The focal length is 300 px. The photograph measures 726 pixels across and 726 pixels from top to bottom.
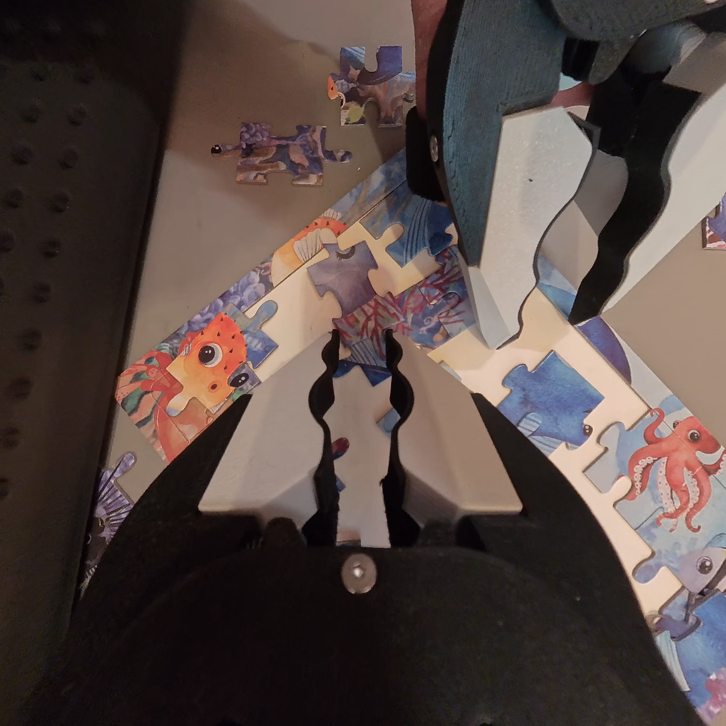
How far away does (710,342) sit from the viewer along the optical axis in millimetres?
154

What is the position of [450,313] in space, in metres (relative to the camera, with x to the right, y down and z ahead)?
(0.045, -0.026, 0.157)

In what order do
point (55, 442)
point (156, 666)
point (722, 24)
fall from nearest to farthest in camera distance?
1. point (156, 666)
2. point (722, 24)
3. point (55, 442)

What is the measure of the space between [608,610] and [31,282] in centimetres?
22.6

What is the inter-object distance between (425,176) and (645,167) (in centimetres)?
6.3

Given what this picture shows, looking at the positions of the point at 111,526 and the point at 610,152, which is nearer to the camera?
the point at 610,152

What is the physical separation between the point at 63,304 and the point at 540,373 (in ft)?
0.75

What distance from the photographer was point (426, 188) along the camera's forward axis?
0.335 ft

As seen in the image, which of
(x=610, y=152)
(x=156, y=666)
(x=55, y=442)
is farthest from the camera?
(x=55, y=442)

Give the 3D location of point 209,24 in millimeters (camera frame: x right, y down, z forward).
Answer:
(-87, -192, 173)

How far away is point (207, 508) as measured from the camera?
0.06 metres

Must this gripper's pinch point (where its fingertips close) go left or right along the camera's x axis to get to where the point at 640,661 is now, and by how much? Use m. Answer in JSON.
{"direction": "right", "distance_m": 0.040}

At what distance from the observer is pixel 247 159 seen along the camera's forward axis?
0.546ft

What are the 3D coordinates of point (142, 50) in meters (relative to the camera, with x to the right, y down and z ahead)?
(-0.112, -0.158, 0.154)

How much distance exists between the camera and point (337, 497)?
0.15 metres

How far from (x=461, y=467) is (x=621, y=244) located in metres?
0.10

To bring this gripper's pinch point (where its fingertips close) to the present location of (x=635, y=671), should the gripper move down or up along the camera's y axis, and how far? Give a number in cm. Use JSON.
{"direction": "down", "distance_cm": 5.8}

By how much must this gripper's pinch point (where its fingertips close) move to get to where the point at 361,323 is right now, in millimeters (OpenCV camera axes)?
(-1, -6, 5)

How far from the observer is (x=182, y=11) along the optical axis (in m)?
0.17

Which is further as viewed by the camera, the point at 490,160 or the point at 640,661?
the point at 490,160

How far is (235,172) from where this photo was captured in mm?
166

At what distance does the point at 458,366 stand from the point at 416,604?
12.1cm

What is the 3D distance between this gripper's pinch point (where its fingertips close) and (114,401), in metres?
0.13

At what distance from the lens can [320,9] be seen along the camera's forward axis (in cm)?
17.3

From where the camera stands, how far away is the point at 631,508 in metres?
0.15

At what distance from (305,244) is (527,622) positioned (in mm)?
164
